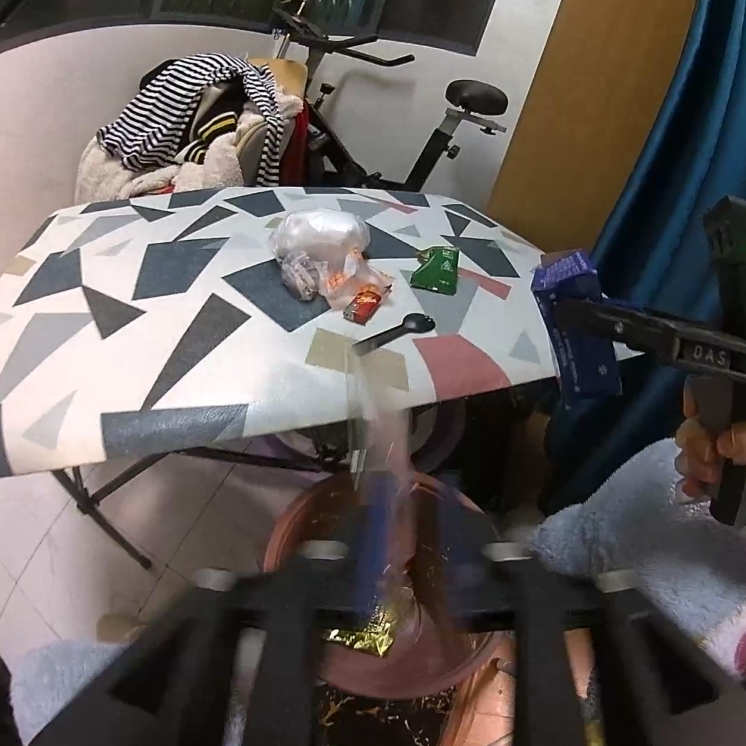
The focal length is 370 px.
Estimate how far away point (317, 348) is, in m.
0.304
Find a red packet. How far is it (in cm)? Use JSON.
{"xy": [363, 304], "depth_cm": 35.2}
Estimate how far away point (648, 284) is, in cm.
64.7
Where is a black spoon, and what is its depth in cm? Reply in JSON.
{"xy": [398, 334], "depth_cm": 34.4}
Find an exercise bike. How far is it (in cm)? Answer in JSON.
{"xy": [450, 127], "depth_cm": 96.9}
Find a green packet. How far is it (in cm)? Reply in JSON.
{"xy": [435, 272], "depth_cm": 41.9}
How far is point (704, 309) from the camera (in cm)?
45.1
